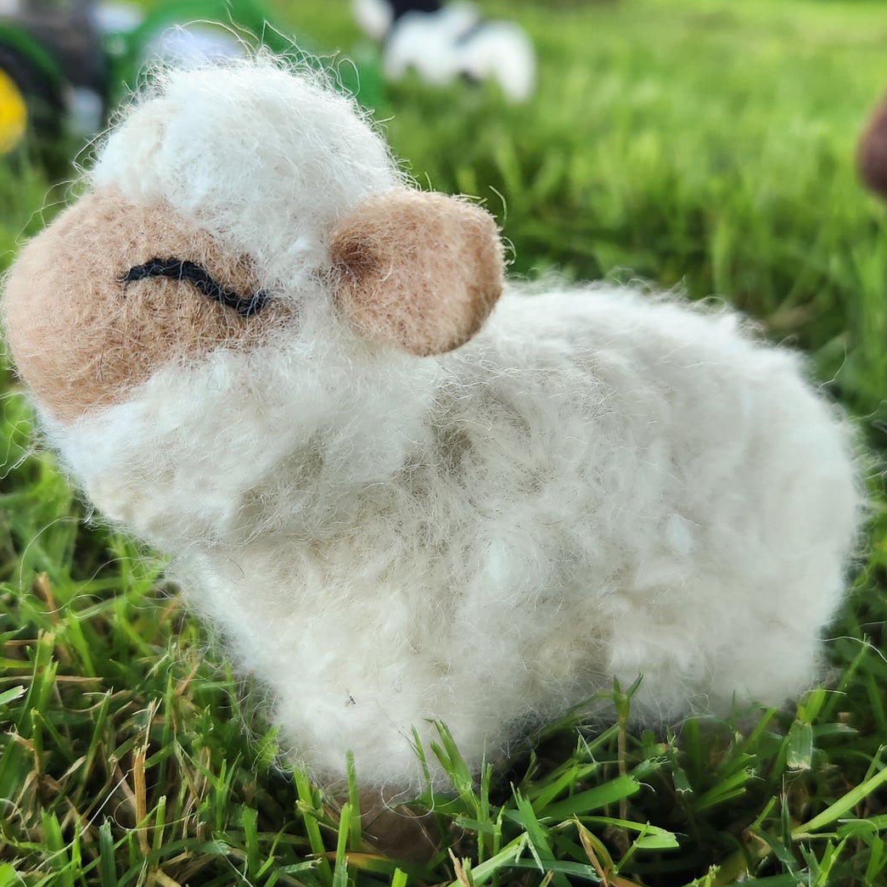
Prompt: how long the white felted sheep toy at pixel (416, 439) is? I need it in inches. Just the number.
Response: 3.4

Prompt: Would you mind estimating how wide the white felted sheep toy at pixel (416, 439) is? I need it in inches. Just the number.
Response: 2.2

